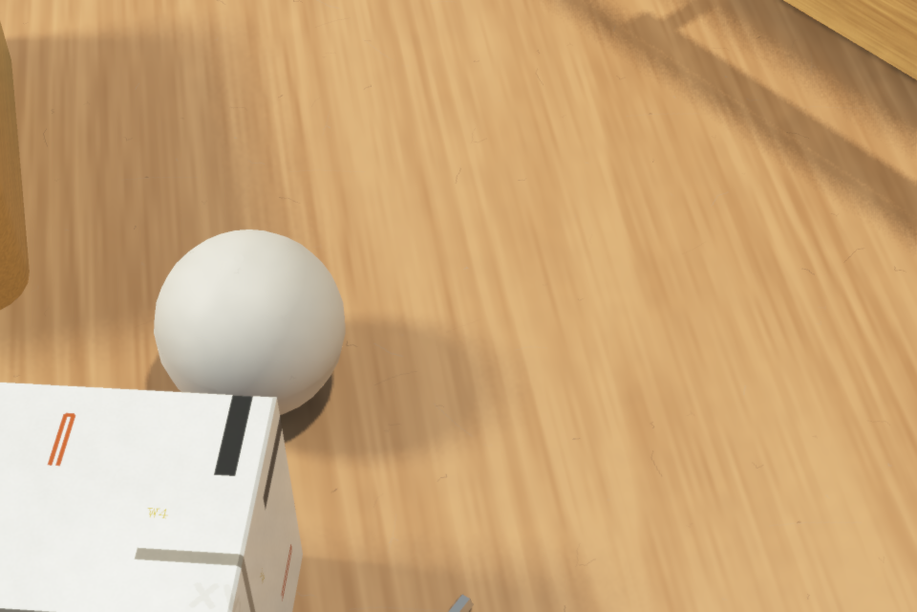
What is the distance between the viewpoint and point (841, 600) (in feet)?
1.417

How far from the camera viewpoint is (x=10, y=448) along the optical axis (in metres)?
0.386

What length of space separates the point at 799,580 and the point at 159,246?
22.4 cm

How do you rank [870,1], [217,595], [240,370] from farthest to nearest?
[870,1] > [240,370] > [217,595]

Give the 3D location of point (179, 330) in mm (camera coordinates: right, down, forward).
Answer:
(-75, 7, 445)

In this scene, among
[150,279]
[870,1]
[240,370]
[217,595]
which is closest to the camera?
[217,595]

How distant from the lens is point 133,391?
15.62 inches

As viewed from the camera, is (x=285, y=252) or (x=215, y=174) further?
(x=215, y=174)

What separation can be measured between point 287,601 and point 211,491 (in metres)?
0.060

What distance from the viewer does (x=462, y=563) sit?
442mm

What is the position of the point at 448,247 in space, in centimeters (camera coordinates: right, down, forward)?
(-0.3, -1.8, 52.2)

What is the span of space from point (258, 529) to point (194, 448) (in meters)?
0.024

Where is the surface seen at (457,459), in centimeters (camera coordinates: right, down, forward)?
(0.0, 4.3, 46.6)

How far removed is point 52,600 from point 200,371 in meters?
0.100

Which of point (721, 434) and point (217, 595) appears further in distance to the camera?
point (721, 434)

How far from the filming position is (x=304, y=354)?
0.447 metres

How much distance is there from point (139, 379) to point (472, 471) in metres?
0.104

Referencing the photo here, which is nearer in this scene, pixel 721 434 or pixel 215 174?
pixel 721 434

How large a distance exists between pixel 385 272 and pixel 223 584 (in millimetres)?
173

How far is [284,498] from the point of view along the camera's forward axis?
1.352ft

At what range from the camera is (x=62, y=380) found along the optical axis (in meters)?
0.489

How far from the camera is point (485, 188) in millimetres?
539

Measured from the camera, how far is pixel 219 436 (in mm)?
387
